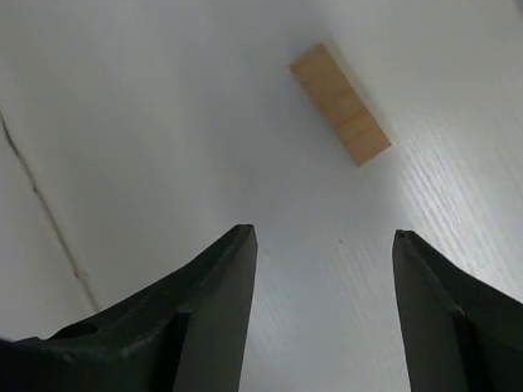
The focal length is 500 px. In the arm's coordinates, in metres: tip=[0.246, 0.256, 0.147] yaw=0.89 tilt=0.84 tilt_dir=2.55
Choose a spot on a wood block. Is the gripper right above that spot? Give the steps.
Wood block: pixel (315, 69)
Spot straight below the gripper: (345, 202)
Error right in the picture ≈ -0.017 m
Error up in the picture ≈ 0.080 m
Picture right, in the arm's axes = (cos(yaw), sin(yaw)) = (cos(0.89), sin(0.89)) = (0.629, 0.777)
Picture up, in the arm's axes = (-sin(yaw), cos(yaw)) = (-0.777, 0.629)
Move = error right × picture right + error up × picture up = -0.017 × (0.629, 0.777) + 0.080 × (-0.777, 0.629) = (-0.073, 0.037) m
Target = tip + move = (0.246, 0.256) + (-0.073, 0.037) = (0.173, 0.293) m
Distance to move = √((-0.073)² + 0.037²) = 0.082 m
Lined up (within 0.02 m)? 0.082 ≥ 0.02, so no
